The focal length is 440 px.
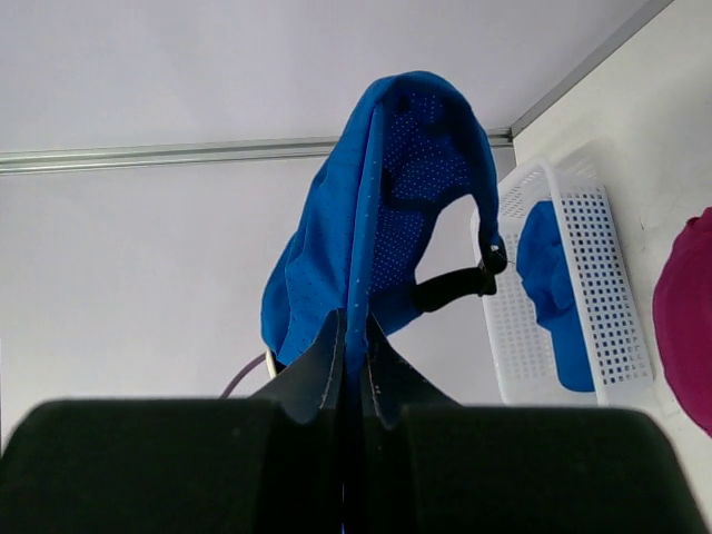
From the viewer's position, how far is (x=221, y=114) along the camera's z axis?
2.254ft

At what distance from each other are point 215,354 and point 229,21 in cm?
51.5

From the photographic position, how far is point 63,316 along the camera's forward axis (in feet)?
2.411

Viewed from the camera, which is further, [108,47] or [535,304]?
[535,304]

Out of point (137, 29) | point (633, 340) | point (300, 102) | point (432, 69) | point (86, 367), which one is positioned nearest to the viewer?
point (137, 29)

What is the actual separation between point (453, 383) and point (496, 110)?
494 millimetres

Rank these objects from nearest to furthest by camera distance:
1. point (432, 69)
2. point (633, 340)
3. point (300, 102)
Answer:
point (633, 340) → point (432, 69) → point (300, 102)

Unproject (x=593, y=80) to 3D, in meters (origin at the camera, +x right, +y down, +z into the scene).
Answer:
(0.324, -0.264, 0.590)

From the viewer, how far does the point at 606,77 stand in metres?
0.567

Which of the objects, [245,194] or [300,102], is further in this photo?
[245,194]

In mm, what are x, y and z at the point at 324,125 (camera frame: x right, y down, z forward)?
(-57, -256, 753)

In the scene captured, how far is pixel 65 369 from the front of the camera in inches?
28.49

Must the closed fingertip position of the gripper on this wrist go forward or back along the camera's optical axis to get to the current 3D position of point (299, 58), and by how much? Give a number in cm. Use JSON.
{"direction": "forward", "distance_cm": 40.6}

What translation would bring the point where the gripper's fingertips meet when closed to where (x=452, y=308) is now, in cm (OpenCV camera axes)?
(18.1, 5.1, 67.2)

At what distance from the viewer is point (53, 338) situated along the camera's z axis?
2.390ft

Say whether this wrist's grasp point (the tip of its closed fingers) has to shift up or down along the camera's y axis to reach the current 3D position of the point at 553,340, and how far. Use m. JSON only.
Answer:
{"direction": "down", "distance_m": 0.088}

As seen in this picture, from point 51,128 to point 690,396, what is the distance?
2.824 ft

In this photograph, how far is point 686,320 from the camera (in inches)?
8.41

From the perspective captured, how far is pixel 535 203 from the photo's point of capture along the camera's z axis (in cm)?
67.8

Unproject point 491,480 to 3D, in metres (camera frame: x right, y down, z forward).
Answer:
(0.009, 0.015, 0.030)

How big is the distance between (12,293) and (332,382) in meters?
0.867

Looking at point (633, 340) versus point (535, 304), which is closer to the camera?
point (633, 340)

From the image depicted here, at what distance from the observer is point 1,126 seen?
67.2 centimetres

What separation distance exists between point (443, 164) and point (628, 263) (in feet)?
1.515

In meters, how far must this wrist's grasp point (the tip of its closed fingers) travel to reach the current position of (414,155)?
0.096

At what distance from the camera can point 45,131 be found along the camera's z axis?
698 mm

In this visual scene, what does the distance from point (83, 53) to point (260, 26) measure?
0.222 meters
